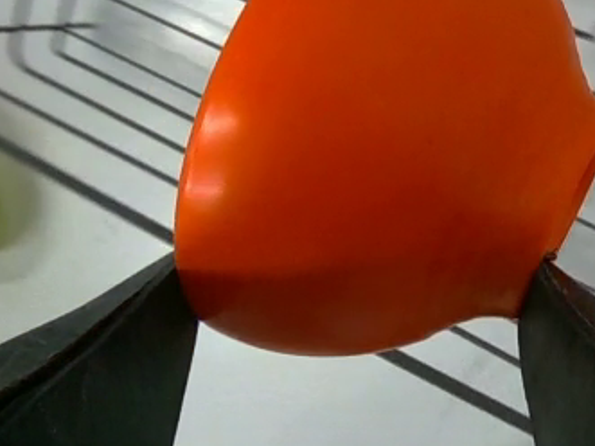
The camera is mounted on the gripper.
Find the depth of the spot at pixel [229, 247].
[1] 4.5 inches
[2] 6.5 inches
1
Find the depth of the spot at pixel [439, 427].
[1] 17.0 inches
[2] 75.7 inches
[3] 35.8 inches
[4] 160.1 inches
1
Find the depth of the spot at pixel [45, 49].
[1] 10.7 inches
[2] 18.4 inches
2
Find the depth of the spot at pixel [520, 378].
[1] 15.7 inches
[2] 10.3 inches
1
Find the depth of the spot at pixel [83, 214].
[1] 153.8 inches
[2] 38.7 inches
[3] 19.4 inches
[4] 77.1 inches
3
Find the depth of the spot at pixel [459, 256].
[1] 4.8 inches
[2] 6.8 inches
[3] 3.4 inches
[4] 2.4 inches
1
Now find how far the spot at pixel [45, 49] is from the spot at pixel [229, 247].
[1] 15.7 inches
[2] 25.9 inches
1
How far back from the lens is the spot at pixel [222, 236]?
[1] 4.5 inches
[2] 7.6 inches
1
